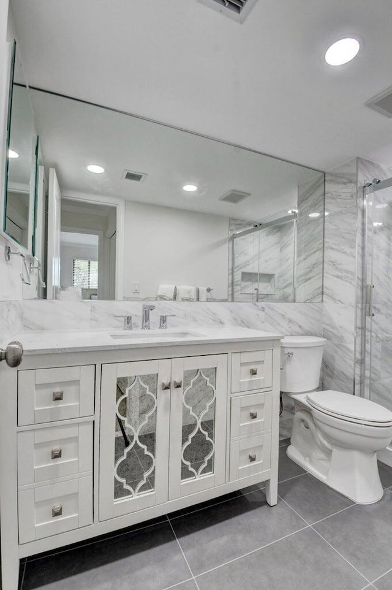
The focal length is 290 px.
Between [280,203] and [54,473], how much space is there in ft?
7.42

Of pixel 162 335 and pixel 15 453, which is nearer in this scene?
pixel 15 453

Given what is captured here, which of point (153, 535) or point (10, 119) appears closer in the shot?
point (10, 119)

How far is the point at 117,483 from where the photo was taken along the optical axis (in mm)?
1155

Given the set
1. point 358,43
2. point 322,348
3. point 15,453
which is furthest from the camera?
point 322,348

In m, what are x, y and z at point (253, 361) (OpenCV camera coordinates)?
(0.29, 0.33, 1.44)

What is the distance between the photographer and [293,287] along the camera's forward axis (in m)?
2.45

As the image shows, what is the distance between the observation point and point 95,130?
168 centimetres

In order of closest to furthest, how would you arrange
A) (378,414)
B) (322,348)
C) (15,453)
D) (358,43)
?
(15,453) → (358,43) → (378,414) → (322,348)

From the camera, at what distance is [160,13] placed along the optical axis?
3.77ft

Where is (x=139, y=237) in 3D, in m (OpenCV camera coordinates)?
(-0.35, -0.36, 1.80)

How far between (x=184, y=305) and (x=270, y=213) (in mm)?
1075

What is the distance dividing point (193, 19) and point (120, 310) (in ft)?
4.55

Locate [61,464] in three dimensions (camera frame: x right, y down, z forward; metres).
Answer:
(-0.49, 0.62, 1.05)

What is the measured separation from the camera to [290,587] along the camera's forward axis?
1.08 metres

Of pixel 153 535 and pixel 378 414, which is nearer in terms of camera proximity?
pixel 153 535

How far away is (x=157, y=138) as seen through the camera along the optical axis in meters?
1.82

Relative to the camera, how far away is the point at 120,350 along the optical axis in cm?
115

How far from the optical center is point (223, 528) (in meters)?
1.36

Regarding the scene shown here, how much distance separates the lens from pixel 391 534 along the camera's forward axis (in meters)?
1.35

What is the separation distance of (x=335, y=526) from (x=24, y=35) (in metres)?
2.65

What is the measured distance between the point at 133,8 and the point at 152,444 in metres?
1.77

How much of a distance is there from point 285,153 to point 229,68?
928mm
